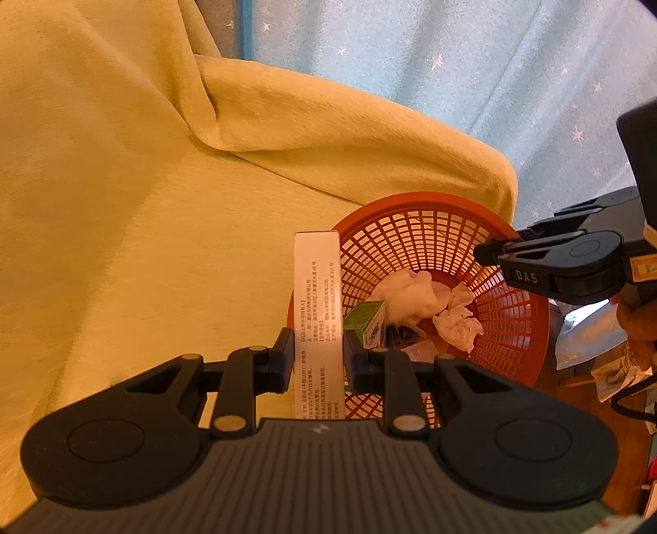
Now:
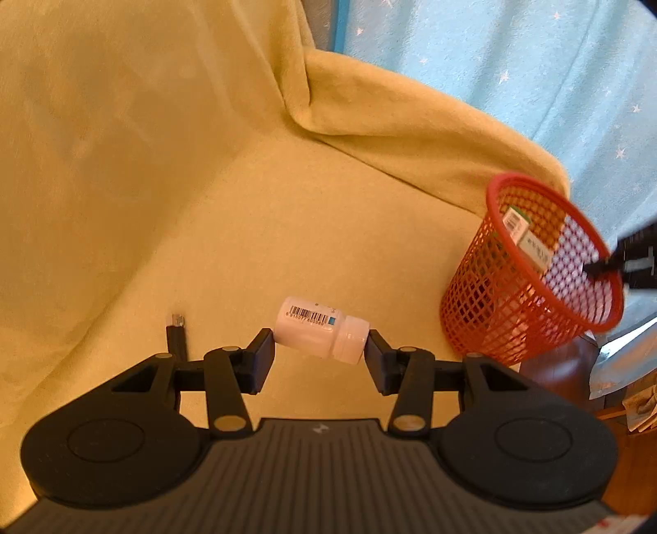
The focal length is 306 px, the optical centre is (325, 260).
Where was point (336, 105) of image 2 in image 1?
[244, 120]
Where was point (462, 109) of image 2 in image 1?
[385, 110]
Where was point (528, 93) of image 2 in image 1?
[467, 77]
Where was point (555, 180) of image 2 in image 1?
[500, 181]
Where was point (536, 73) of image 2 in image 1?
[476, 54]
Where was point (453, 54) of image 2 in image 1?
[376, 40]
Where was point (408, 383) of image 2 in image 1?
on the gripper
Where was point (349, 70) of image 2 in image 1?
[252, 80]
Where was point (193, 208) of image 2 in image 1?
[112, 266]
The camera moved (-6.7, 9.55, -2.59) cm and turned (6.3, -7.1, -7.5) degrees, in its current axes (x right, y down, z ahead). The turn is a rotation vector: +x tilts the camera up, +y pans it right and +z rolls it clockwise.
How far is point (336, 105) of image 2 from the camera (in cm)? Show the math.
Same point in image 1: (244, 120)
Lens distortion: too large to triangulate
Depth ≈ 51.2 cm
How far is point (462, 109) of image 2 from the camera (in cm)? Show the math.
Same point in image 1: (385, 110)
Lens distortion: too large to triangulate
Depth ≈ 42.2 cm
